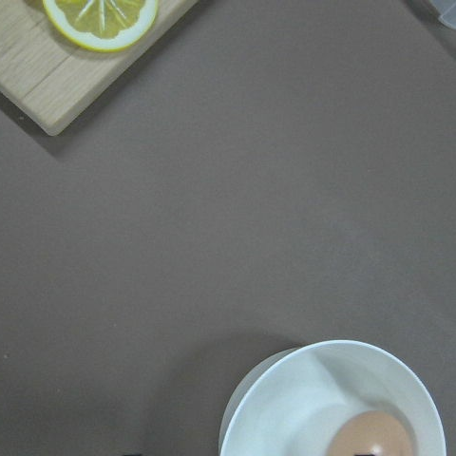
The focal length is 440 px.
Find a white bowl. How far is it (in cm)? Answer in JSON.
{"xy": [290, 406], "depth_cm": 25.3}
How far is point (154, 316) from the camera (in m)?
0.244
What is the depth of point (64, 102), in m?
0.227
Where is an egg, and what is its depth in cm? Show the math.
Location: (372, 432)
Edge pixels: (336, 433), (408, 433)
Apparent size = 408 - 336 = 72 px
True size ≈ 3.7 cm
Distance from the camera = focal length × true size / apparent size = 440 × 3.7 / 72 = 22.6 cm
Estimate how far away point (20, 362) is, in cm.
22.7
